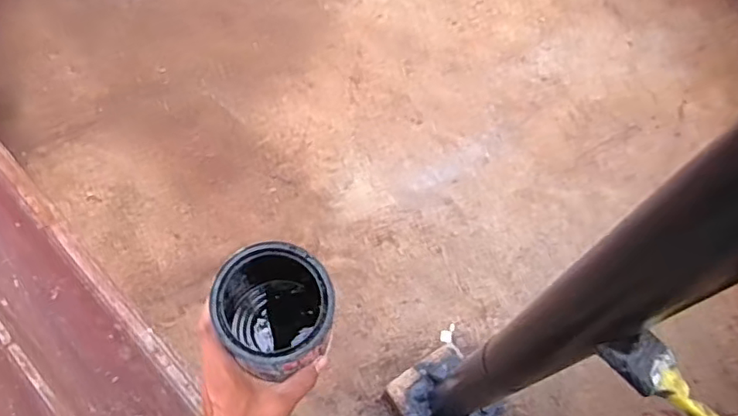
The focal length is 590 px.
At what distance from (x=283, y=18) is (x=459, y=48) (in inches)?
23.21

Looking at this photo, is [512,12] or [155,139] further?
[512,12]

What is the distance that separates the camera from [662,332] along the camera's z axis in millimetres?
1618

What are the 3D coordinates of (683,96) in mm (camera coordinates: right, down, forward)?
(984, -348, 2008)

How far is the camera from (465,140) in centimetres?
181.6

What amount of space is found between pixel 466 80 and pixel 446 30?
0.21 m

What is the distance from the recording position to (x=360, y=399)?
4.758 ft

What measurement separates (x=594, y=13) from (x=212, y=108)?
1.31 metres

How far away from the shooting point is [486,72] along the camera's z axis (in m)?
1.95

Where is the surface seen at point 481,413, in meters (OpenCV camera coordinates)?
(0.249, 0.460, 1.340)

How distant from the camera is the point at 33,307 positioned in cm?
145.4

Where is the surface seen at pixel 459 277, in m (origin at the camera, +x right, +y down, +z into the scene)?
(0.242, 0.190, 1.632)

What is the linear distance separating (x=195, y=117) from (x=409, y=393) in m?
1.04

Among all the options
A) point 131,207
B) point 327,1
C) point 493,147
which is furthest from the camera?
point 327,1

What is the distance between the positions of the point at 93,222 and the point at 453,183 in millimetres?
1038

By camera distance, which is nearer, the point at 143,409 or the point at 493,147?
the point at 143,409

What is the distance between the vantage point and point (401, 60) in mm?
1965

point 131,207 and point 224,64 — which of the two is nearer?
point 131,207

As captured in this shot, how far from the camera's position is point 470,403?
1.33 m

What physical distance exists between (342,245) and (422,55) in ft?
2.40

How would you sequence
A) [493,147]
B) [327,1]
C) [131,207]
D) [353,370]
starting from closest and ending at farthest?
[353,370] < [131,207] < [493,147] < [327,1]

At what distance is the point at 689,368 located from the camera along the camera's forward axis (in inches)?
63.36

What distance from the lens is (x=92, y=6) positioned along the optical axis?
194.7cm
